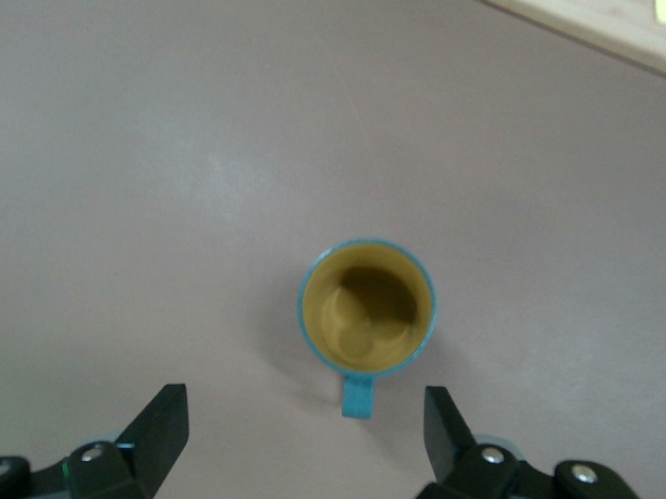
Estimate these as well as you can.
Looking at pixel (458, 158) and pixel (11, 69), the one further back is pixel (11, 69).
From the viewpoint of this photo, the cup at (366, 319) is 33.7 centimetres away.
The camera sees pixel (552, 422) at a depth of 31.0 centimetres.
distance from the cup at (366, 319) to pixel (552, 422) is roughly 15.7 centimetres
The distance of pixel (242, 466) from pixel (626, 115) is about 44.3 centimetres.
